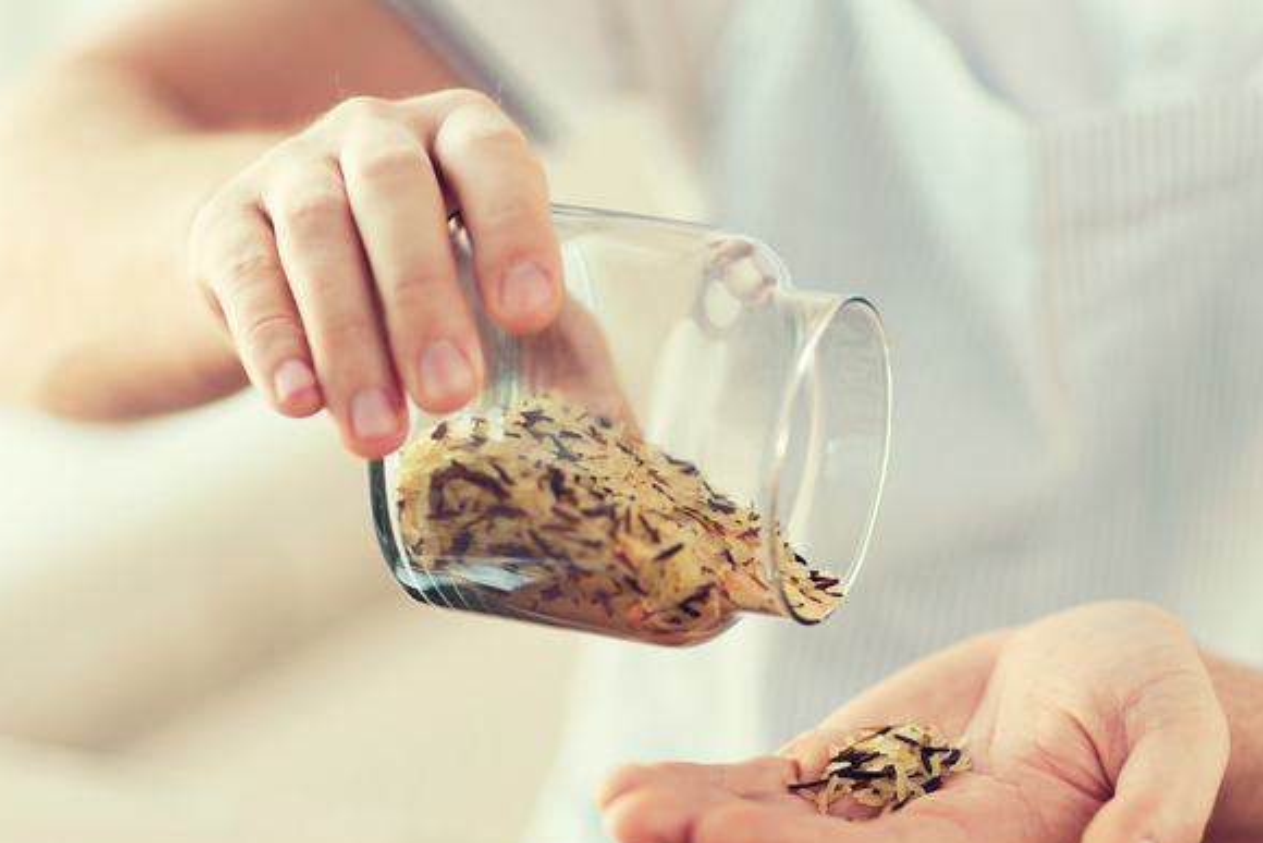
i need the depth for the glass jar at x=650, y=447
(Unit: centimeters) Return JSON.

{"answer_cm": 56}

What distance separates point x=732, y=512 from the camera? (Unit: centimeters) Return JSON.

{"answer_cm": 56}

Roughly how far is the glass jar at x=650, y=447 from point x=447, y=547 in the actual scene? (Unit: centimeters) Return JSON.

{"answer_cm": 5}

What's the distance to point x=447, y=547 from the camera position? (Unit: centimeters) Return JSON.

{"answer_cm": 56}

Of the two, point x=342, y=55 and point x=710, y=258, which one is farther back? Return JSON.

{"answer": "point x=342, y=55"}

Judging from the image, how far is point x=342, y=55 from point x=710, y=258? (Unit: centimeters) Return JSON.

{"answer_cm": 32}

